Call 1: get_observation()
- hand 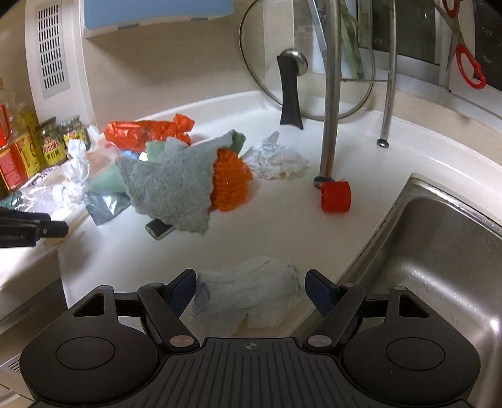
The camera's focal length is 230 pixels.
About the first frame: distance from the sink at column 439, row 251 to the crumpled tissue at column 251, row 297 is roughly 38.5 cm
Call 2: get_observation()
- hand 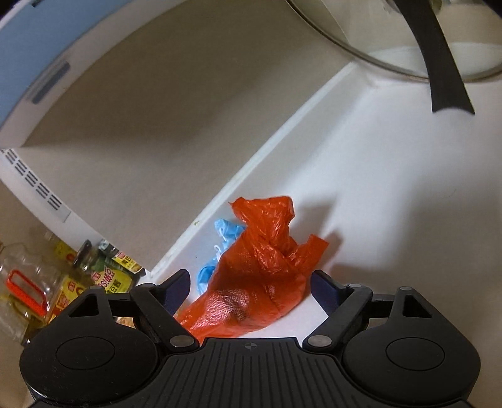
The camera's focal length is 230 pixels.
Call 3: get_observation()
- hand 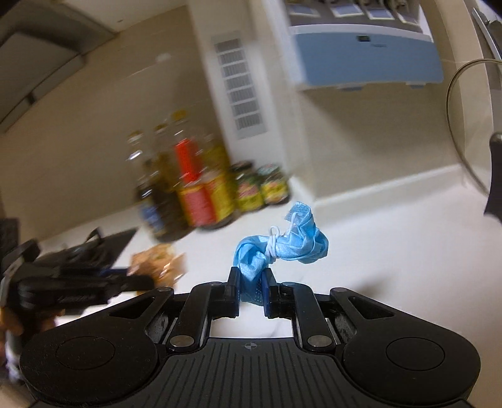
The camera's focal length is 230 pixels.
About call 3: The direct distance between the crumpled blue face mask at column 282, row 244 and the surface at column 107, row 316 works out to 10.0 cm.
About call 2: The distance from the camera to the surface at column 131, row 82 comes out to 18.3 cm.
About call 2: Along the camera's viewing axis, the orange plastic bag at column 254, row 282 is 15.8 cm out.
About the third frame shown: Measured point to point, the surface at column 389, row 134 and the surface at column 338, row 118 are 11.9 cm apart.
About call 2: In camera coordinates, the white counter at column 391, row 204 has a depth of 17.8 cm.
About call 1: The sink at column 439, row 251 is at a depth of 31.7 cm.
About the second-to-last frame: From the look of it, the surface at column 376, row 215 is 18.3 cm from the camera.
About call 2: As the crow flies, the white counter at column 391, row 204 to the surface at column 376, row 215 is 1.8 cm.
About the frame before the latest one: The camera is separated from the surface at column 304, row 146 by 28.6 cm.
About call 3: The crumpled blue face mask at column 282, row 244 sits 13.6 cm from the camera.
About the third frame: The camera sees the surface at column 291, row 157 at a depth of 53.9 cm.
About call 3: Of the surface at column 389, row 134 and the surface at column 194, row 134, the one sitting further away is the surface at column 194, row 134.
